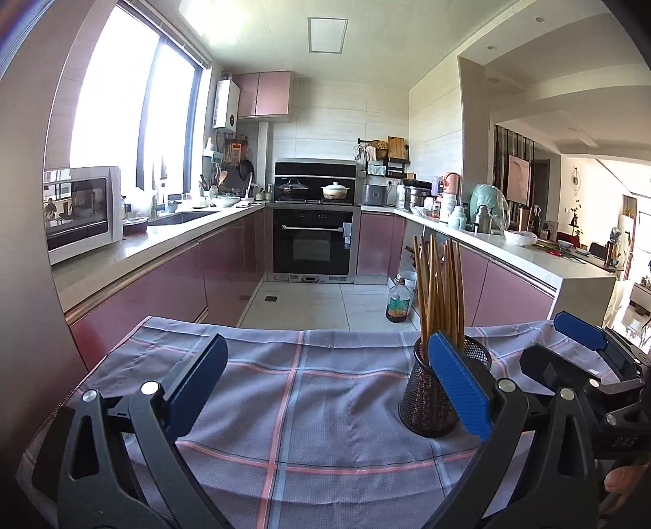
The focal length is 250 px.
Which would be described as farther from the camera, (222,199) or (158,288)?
(222,199)

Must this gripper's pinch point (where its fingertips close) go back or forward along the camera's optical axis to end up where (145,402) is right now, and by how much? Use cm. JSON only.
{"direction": "back", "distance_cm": 7.6}

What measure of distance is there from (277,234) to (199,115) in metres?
1.43

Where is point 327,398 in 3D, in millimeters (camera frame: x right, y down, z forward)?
(0, 168, 279)

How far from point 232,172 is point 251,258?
115.2 cm

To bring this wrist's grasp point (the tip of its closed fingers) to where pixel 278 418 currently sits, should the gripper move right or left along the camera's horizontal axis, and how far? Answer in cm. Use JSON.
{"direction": "left", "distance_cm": 5.5}

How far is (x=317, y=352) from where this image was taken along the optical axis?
0.37m

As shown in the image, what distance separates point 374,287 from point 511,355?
2180mm

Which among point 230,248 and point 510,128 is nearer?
point 230,248

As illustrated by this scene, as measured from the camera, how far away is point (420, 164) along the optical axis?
242.2 centimetres

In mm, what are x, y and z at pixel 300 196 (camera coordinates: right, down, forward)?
(-273, -676, 2463)

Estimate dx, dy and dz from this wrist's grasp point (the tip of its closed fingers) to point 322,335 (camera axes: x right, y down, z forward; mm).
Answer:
(-7, 85, 270)

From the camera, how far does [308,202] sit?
2350mm

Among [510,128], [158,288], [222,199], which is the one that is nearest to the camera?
[158,288]

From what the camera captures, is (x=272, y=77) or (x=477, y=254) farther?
(x=272, y=77)

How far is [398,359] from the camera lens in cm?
35.2

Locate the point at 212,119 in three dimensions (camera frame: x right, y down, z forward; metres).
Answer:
(-1.122, -1.399, 1.955)

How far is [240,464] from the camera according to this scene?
0.572ft

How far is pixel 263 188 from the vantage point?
2698mm

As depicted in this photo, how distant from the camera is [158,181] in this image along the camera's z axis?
1.19 meters

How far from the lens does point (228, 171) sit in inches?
96.00

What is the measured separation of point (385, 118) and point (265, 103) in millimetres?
1406

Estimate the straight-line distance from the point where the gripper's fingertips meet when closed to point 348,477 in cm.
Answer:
17.7

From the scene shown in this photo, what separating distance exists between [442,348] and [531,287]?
873 millimetres

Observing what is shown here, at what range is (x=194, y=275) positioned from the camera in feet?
3.02

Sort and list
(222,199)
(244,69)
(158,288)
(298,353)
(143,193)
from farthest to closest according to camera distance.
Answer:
(244,69) > (222,199) > (143,193) > (158,288) > (298,353)

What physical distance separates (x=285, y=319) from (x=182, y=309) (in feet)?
3.56
